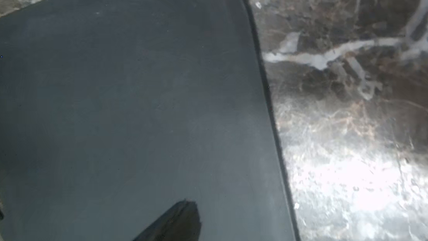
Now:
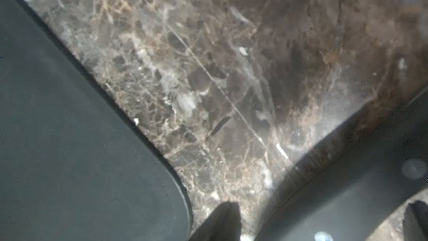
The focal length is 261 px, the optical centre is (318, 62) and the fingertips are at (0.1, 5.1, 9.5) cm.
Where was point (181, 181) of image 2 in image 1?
out of view
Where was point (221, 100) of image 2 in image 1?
out of view
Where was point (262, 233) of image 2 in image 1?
out of view
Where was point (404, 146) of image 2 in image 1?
out of view
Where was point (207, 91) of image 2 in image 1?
[396, 236]
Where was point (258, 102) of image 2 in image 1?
out of view
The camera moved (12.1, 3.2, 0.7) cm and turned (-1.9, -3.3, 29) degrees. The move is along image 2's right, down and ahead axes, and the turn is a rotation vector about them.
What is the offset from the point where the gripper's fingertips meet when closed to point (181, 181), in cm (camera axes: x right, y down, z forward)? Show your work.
In image 1: out of view, so can't triangulate
Depth by eye ≈ 13.5 cm
Right of the camera ≈ -7.1 cm
Down from the camera ≈ 5.7 cm
From the fingertips = (right, down, depth) - fingertips = (-7.1, 5.7, 13.5) - (0.1, 5.1, 9.5) = (-7.2, 0.6, 4.0) cm
Is that point where the fingertips would close? no
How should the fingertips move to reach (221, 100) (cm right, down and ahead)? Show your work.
In image 1: out of view, so can't triangulate
Depth by eye ≈ 11.3 cm
Right of the camera = (x - centre x) × depth / focal length = (221 - 318) × 11.3 / 261 = -4.2 cm
Down from the camera = (y - centre y) × depth / focal length = (100 - 62) × 11.3 / 261 = 1.6 cm
From the fingertips = (right, down, depth) - fingertips = (-4.2, 1.6, 11.3) - (0.1, 5.1, 9.5) = (-4.3, -3.5, 1.8) cm
Is that point where the fingertips would close? no
